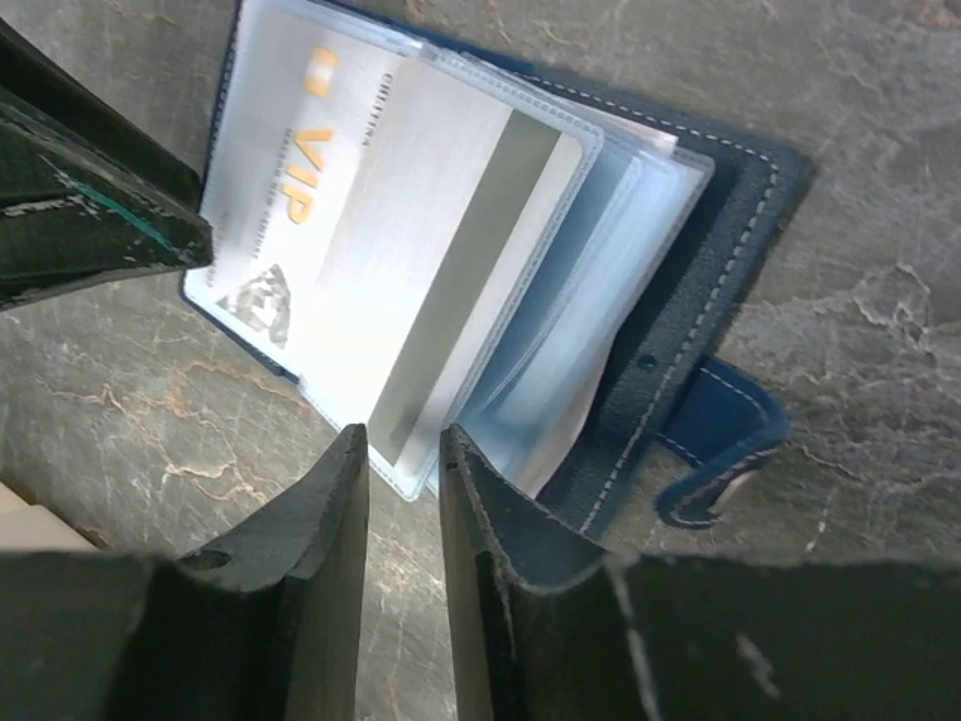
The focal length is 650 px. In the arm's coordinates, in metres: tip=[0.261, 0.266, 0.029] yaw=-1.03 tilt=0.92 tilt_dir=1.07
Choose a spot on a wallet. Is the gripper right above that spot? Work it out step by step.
Wallet: at (680, 401)
Spot straight below the gripper: (422, 428)
Error right in the image: about 0.056 m
Error up in the image: about 0.010 m
Image right, in the arm's axes = (cos(yaw), sin(yaw)) = (cos(-1.03), sin(-1.03)) = (0.515, -0.857)
Image up, in the arm's axes = (-sin(yaw), cos(yaw)) = (0.857, 0.515)
Move = error right * image right + error up * image up = 0.056 * (0.515, -0.857) + 0.010 * (0.857, 0.515) = (0.037, -0.043) m
Goal = tip + move = (0.261, 0.266) + (0.037, -0.043) = (0.298, 0.223) m
Length of the move = sqrt(0.037^2 + (-0.043)^2) = 0.057 m
Lined up (within 0.02 m)? 0.057 >= 0.02, so no
